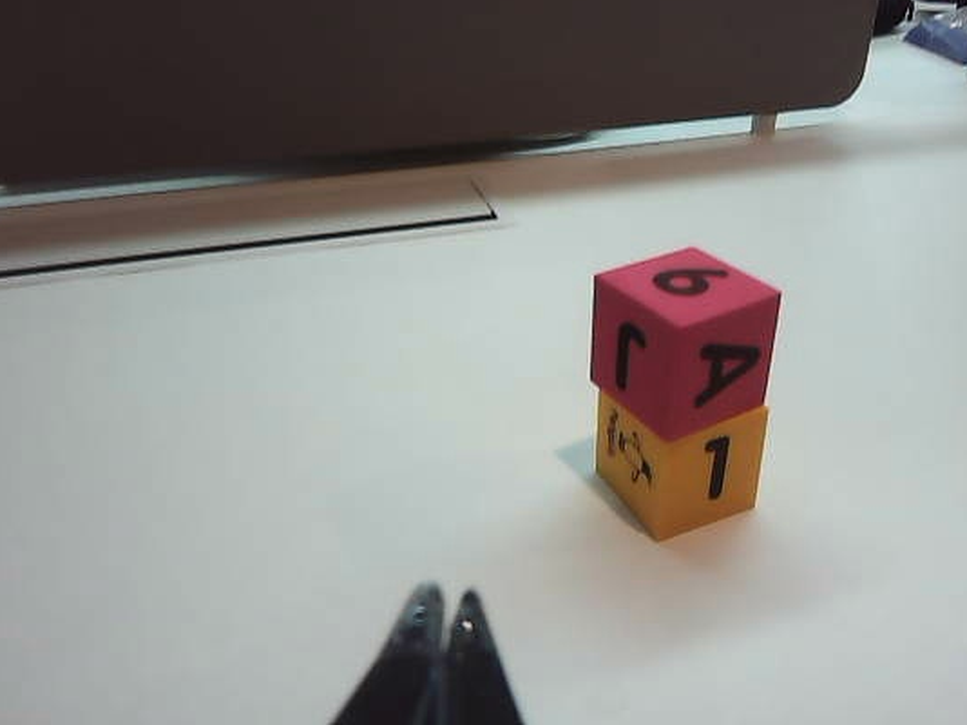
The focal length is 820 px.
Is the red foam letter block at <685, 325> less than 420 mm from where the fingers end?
yes
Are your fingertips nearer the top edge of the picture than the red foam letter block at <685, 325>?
no
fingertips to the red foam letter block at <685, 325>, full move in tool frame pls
right: 62 mm, down: 70 mm, forward: 182 mm
